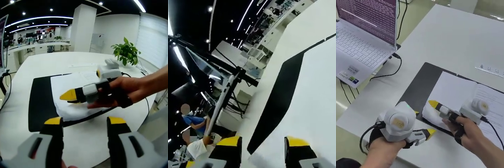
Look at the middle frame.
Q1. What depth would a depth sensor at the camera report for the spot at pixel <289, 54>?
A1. 13.2 inches

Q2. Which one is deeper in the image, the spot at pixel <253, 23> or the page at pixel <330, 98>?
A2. the spot at pixel <253, 23>

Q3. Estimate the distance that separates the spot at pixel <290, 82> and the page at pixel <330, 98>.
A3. 5.2 inches

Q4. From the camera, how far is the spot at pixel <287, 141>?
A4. 3.4 inches

